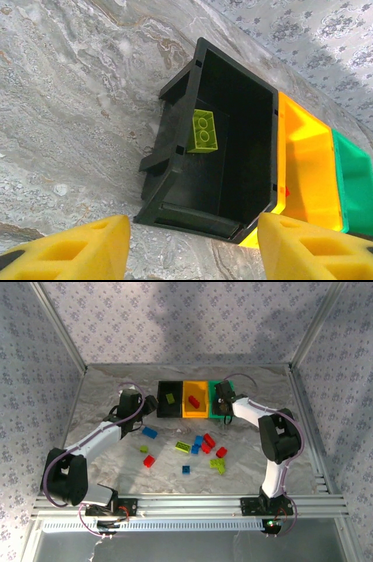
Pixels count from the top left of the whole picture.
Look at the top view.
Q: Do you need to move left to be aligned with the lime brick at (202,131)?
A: No.
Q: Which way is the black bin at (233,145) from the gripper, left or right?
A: right
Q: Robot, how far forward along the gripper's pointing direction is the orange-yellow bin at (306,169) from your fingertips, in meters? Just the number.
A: 0.215
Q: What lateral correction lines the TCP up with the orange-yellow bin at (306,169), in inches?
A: right: 6.6
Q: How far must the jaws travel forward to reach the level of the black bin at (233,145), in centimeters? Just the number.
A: 20.0
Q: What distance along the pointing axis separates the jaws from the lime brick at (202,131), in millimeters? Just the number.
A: 173
